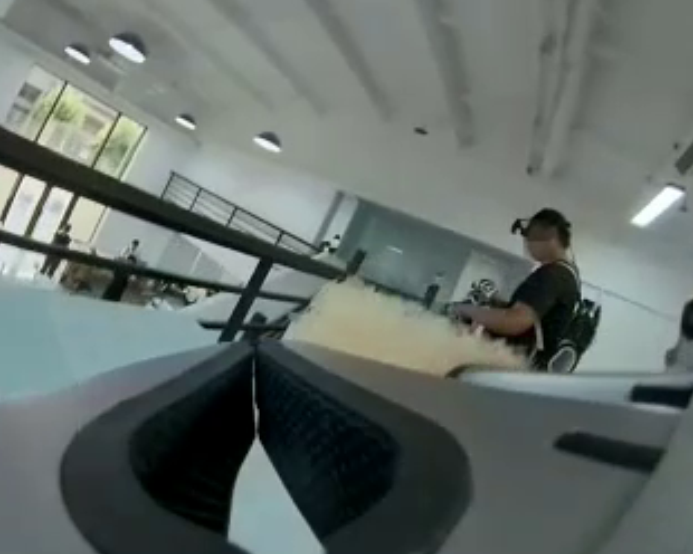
[request] What depth would a depth sensor at the camera report for pixel [150, 340]?
[reply] About 0.67 metres.
[request] Point to the fuzzy pale mass.
[reply] [381, 327]
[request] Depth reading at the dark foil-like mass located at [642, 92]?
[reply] I don't see the dark foil-like mass anywhere in the frame.
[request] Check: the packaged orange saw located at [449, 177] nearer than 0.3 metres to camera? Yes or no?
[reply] I can't answer that: there isn't a packaged orange saw in the photo.
[request] Is pixel [1, 342] further away from the camera than pixel [387, 322]? Yes or no?
[reply] Yes.
